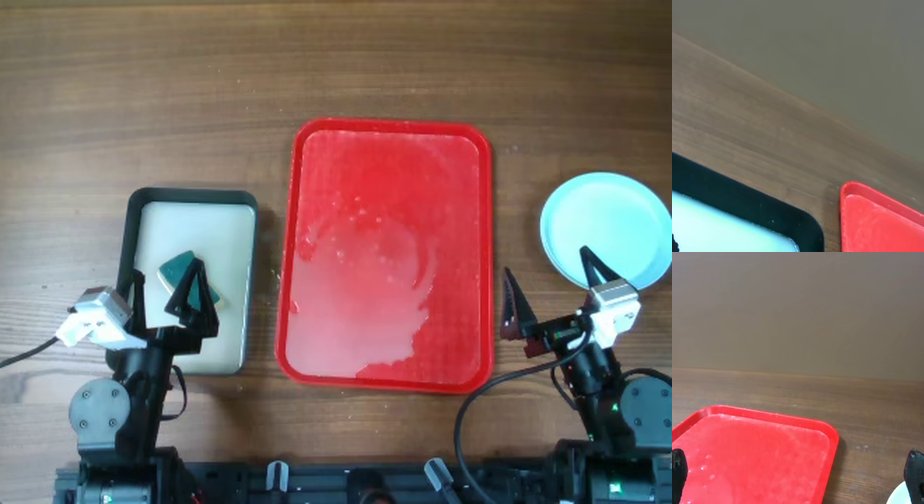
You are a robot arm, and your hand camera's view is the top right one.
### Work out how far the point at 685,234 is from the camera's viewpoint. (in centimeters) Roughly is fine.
In camera coordinates, the point at 685,234 has a depth of 26 centimeters.

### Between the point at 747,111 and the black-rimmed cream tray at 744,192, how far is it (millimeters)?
The distance of the black-rimmed cream tray at 744,192 from the point at 747,111 is about 213 millimeters.

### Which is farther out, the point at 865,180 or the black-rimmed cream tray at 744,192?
In terms of distance to the camera, between the point at 865,180 and the black-rimmed cream tray at 744,192 the larger belongs to the point at 865,180.

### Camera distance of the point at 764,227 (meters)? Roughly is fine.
The estimated depth of the point at 764,227 from the camera is 0.31 meters.

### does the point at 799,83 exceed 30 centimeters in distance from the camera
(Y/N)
Y

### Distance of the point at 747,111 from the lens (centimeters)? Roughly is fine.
Seen from the camera, the point at 747,111 lies at a depth of 48 centimeters.

